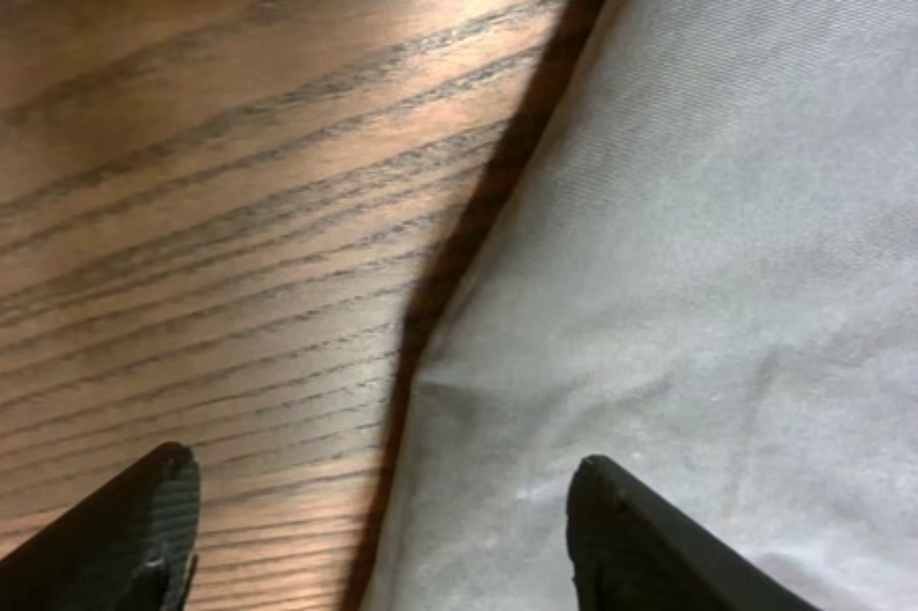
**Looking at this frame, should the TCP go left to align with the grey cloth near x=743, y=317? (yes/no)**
No

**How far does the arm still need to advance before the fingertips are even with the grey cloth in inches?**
Roughly 2.2 inches ahead of the tips.

